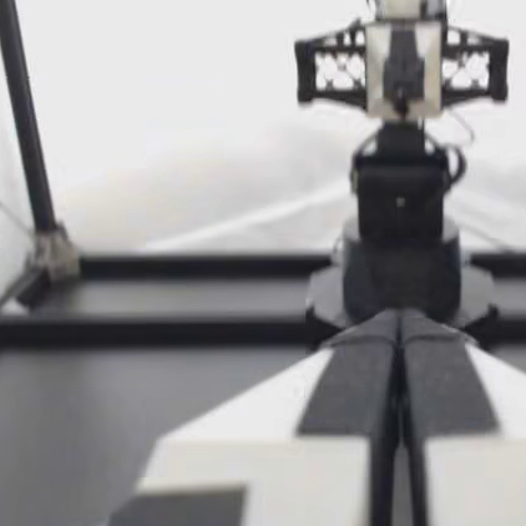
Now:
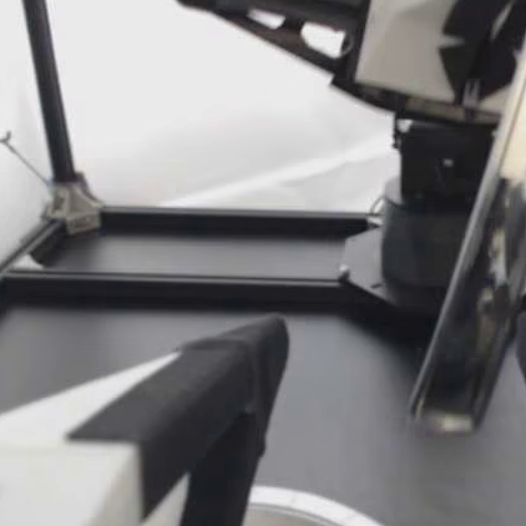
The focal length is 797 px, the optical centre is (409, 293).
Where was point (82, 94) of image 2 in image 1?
[61, 149]
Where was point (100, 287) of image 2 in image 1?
[83, 328]
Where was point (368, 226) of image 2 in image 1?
[330, 263]
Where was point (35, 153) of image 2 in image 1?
[17, 203]
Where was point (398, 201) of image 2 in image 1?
[356, 238]
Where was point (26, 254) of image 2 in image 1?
[13, 301]
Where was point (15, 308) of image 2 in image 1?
[5, 352]
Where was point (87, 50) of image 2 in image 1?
[65, 109]
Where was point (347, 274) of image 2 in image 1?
[312, 308]
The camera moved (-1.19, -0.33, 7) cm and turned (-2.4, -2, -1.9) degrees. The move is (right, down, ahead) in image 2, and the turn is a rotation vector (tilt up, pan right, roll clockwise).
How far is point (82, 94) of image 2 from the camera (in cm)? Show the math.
Match in image 1: (61, 149)
Lens distortion: small
With the camera's turn undone = (61, 149) rotated by (2.4, 2, 1.9) degrees = (96, 106)
Parallax in x = 96 - 82 = 14 px
Pixels from centre = 96 - 409 = -313 px
Depth = (focal length · move right - pixels from centre · move ahead) / parallax = (797 · (-1.19) - (-313) · 7) / 14 = (-948.43 - (-2191)) / 14 = 1242.57 / 14 = 88.8 cm
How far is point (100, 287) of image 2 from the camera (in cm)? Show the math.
Match in image 1: (83, 328)
Lens distortion: small
With the camera's turn undone = (83, 328) rotated by (2.4, 2, 1.9) degrees = (115, 284)
Parallax in x = 115 - 100 = 15 px
Pixels from centre = 115 - 409 = -294 px
Depth = (focal length · move right - pixels from centre · move ahead) / parallax = (797 · (-1.19) - (-294) · 7) / 15 = (-948.43 - (-2058)) / 15 = 1109.57 / 15 = 74.0 cm
